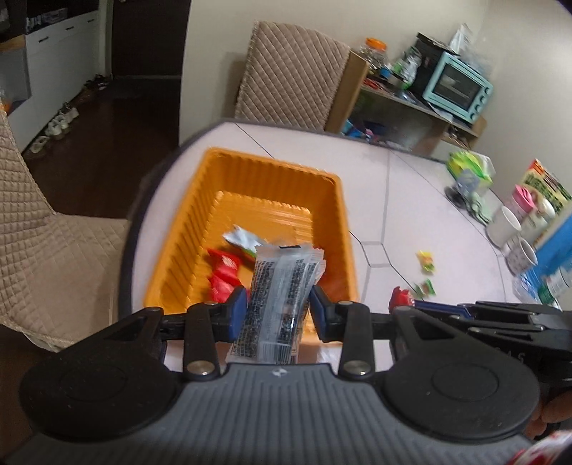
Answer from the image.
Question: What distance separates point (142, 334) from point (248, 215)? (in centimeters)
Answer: 33.5 cm

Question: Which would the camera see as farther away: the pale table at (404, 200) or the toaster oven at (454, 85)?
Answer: The toaster oven

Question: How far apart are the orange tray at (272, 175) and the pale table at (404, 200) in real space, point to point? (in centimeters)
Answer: 32.6 cm

